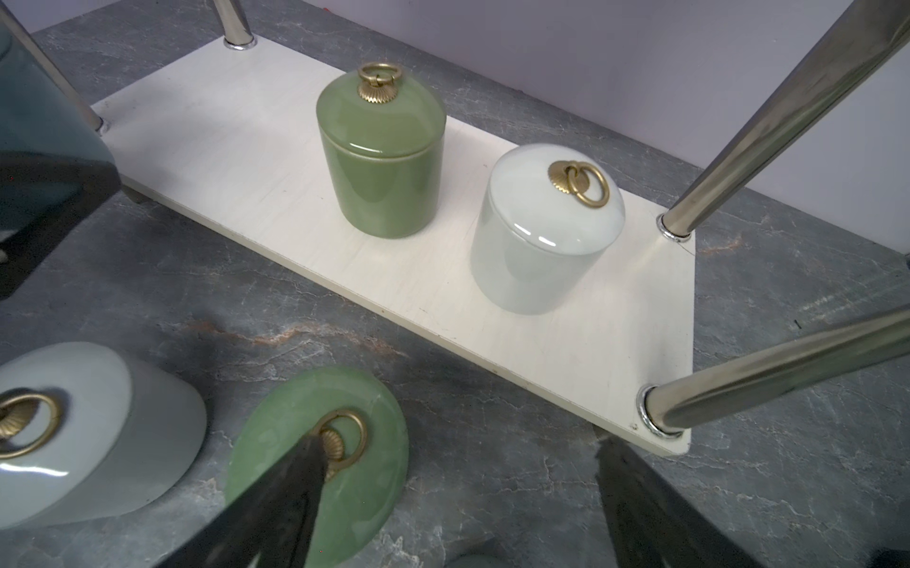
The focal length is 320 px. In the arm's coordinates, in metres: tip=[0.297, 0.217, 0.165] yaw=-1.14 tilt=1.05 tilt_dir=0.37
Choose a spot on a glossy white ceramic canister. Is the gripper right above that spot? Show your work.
Glossy white ceramic canister: at (548, 223)
Where the gripper would land: (432, 482)
Gap right in the image: about 0.043 m
Gap up in the image: about 0.096 m
Image right, in the arm's axes = (cos(yaw), sin(yaw)) = (cos(-1.14), sin(-1.14)) = (0.418, -0.909)
Image up, in the arm's axes = (-sin(yaw), cos(yaw)) = (0.909, 0.418)
Move = gap right * image right + gap up * image up = 0.043 * (0.418, -0.909) + 0.096 * (0.909, 0.418) = (0.105, 0.001) m
Target = tip + move = (0.297, 0.217) + (0.105, 0.001) = (0.402, 0.218) m
Distance to move = sqrt(0.105^2 + 0.001^2) = 0.105 m
Lined up (within 0.02 m)? 0.105 >= 0.02, so no
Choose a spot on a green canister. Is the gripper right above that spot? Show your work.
Green canister: at (380, 113)
Where the gripper would land: (432, 482)
Gap right in the image: about -0.045 m
Gap up in the image: about 0.155 m
Image right, in the arm's axes = (cos(yaw), sin(yaw)) = (cos(-1.14), sin(-1.14)) = (0.418, -0.909)
Image up, in the arm's axes = (-sin(yaw), cos(yaw)) = (0.909, 0.418)
Move = gap right * image right + gap up * image up = -0.045 * (0.418, -0.909) + 0.155 * (0.909, 0.418) = (0.122, 0.106) m
Target = tip + move = (0.297, 0.217) + (0.122, 0.106) = (0.419, 0.323) m
Distance to move = sqrt(0.122^2 + 0.106^2) = 0.162 m
Lined up (within 0.02 m)? 0.162 >= 0.02, so no
